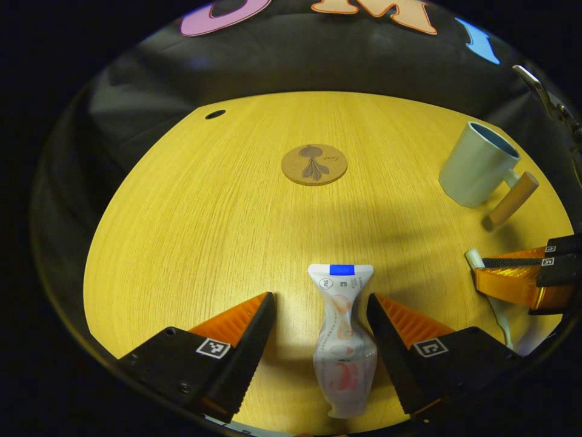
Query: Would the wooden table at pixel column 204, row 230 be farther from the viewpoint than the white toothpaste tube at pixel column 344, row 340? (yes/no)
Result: Yes
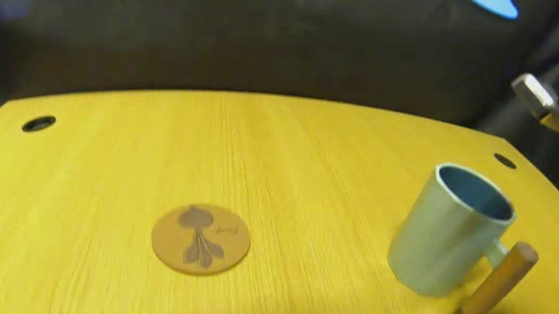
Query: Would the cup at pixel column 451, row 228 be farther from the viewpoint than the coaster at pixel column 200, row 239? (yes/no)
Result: No
